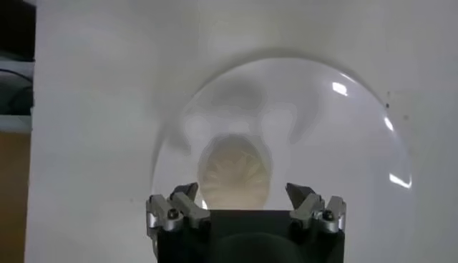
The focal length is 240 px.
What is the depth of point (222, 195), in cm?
28.3
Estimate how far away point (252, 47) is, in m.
0.296
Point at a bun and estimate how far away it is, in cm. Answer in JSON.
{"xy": [235, 172], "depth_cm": 28.4}
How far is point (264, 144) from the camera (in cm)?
28.9
